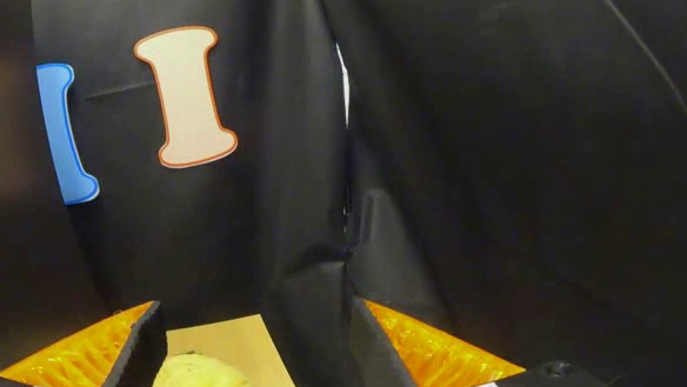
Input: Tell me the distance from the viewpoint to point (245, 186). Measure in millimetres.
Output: 768mm.
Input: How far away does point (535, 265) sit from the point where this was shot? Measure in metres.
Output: 0.402m.
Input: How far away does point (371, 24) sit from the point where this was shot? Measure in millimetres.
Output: 557mm.
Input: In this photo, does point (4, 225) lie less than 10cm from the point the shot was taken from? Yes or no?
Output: No.
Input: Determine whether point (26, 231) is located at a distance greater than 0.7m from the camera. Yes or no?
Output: No.
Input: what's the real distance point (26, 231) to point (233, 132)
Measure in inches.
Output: 18.8in.
